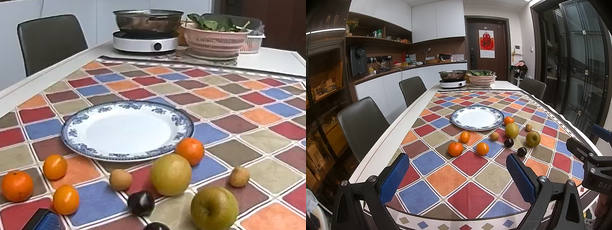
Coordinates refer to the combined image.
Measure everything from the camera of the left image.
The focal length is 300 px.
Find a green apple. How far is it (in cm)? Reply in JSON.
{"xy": [214, 209], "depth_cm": 28.2}
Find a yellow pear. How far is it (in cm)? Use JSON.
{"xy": [170, 173], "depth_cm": 33.2}
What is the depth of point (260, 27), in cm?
120.2
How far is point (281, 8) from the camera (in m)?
2.400
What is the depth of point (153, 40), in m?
0.987
